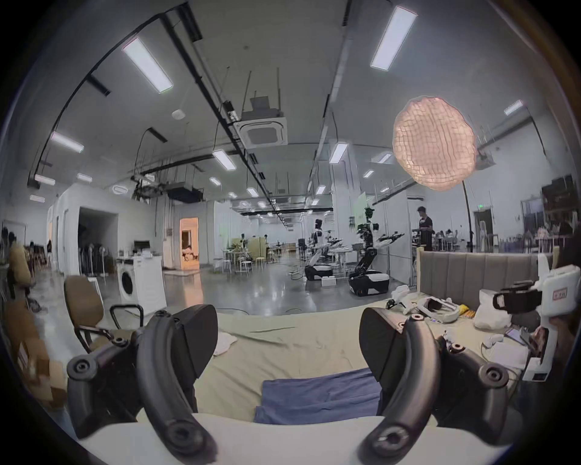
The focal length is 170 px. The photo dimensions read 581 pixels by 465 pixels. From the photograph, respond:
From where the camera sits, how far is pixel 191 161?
4572 millimetres

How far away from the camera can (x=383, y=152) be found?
671.1 centimetres

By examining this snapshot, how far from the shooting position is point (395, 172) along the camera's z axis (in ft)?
25.431

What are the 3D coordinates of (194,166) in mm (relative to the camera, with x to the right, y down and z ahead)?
(-4353, -2969, 6626)

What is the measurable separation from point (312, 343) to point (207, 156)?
5.366m

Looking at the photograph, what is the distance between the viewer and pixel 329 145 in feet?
21.046

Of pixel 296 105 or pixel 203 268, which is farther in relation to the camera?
pixel 203 268

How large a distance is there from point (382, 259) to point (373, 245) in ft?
4.649

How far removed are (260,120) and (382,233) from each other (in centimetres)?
357.4

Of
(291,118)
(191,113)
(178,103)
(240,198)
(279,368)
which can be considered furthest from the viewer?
(240,198)

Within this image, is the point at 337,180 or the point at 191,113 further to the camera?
the point at 337,180

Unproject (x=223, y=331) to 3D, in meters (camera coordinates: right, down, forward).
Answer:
(-0.393, 0.578, 0.848)

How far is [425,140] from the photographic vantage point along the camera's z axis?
103.3 cm

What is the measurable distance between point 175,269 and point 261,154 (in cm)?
625.8

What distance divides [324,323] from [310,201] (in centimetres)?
759.6

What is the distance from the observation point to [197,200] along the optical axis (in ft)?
22.288

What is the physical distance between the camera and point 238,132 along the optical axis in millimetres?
3045

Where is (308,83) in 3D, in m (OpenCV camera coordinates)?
(0.480, -4.034, 3.473)

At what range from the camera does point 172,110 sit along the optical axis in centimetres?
361.6

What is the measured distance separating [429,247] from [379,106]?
14.562ft

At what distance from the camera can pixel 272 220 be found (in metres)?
8.000

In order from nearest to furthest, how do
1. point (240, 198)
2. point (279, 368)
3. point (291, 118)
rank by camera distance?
point (279, 368) → point (291, 118) → point (240, 198)

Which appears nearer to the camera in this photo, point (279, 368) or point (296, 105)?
point (279, 368)
